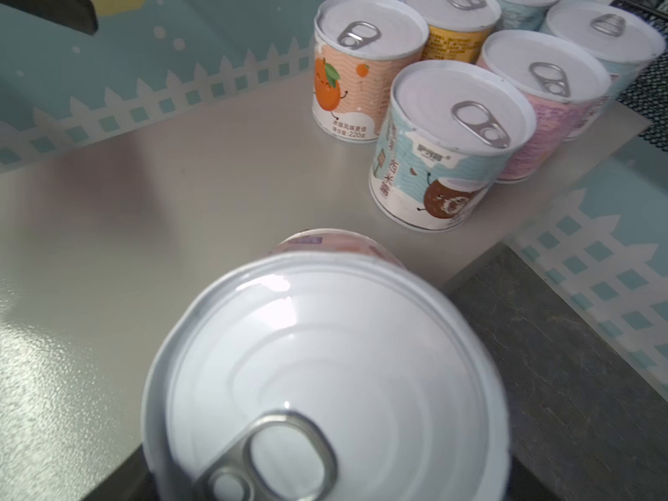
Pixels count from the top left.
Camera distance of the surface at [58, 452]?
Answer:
Close to 11.5 cm.
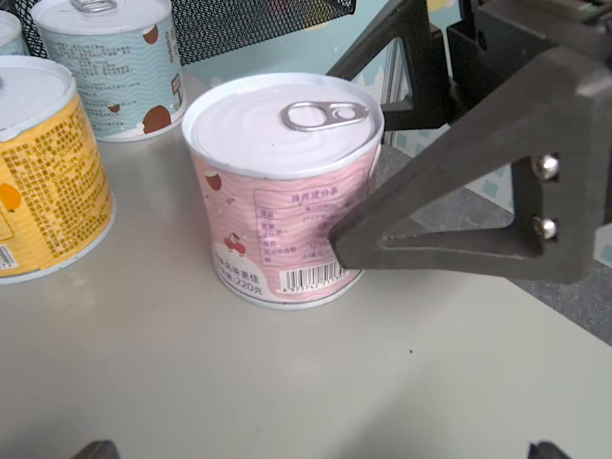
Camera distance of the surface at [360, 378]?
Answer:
Close to 14.6 cm.
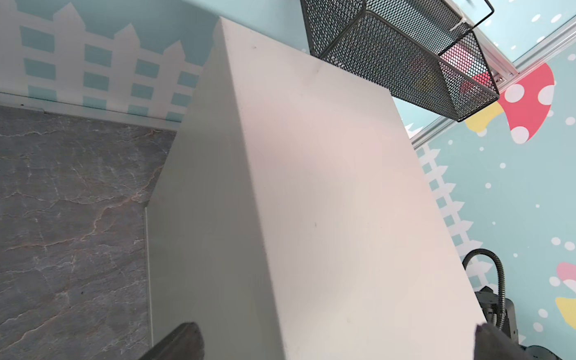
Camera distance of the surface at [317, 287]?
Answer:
Close to 15.4 cm.
